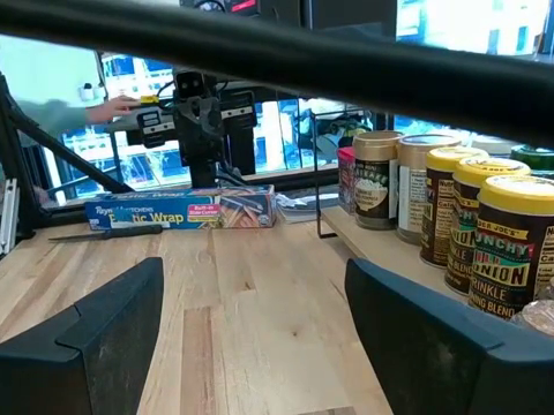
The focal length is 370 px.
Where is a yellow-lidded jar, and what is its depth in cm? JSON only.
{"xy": [443, 157], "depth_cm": 33.2}
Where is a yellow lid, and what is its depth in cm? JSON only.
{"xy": [526, 195], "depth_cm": 22.7}
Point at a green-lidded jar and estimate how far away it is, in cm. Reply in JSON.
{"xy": [544, 160], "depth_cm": 30.3}
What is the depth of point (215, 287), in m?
0.46
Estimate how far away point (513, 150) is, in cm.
33.8
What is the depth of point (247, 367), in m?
0.33
